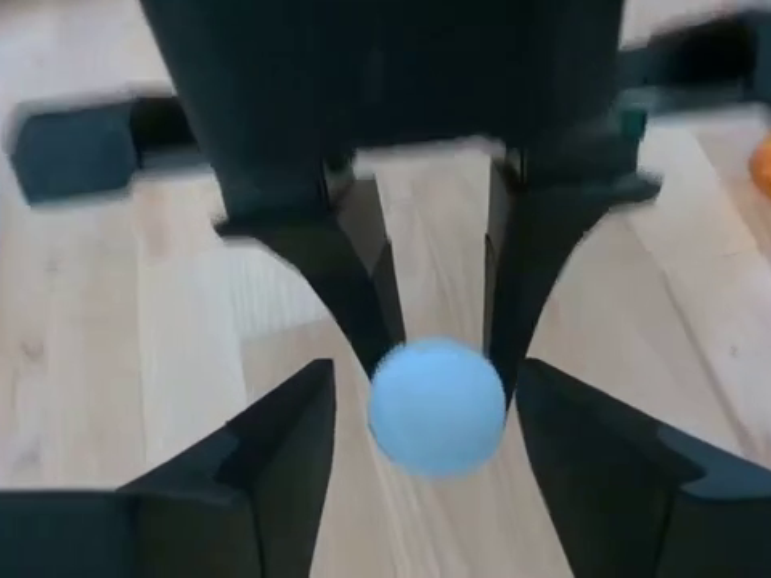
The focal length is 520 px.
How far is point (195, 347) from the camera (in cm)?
23.5
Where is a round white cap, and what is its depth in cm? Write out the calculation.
Pixel: (437, 407)
Edge pixels: (437, 337), (437, 477)
Apparent size = 477 - 337 = 140 px
Real size ≈ 2.7 cm
Distance = focal length * real size / apparent size = 520 * 2.7 / 140 = 10.0 cm
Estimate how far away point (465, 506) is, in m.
0.199
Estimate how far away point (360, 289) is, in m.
0.126
